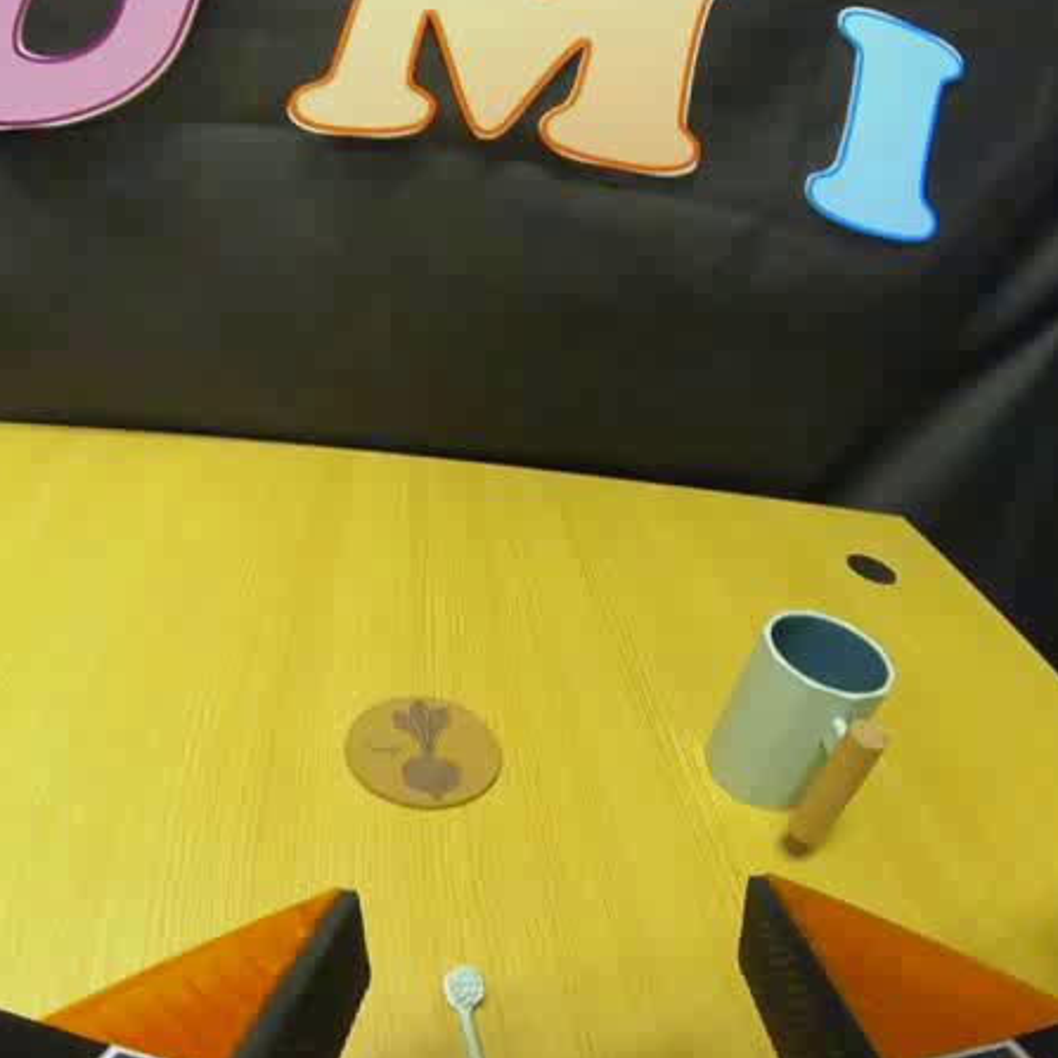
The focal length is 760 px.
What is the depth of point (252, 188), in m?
0.496
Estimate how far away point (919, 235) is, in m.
0.654
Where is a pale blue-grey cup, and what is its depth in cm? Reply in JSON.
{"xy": [765, 744], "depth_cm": 38.4}
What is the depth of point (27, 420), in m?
0.573
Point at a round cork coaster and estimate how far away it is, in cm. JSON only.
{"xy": [420, 739], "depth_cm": 39.6}
